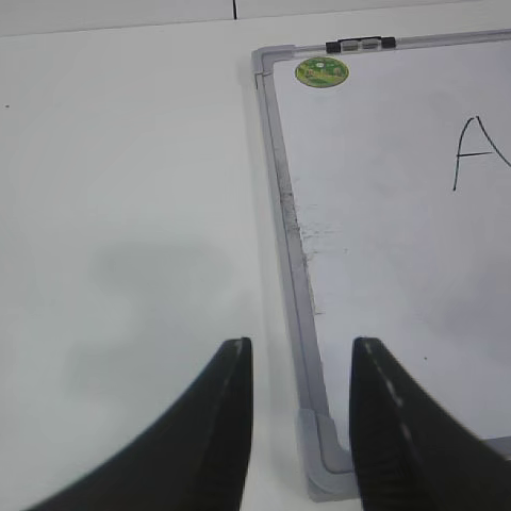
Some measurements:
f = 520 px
Give the straight-line distance between the blackboard seen at column 308, row 423 and the tool tip. I need it in millimetres. A rough figure will do.
Answer:
Estimated at 208 millimetres.
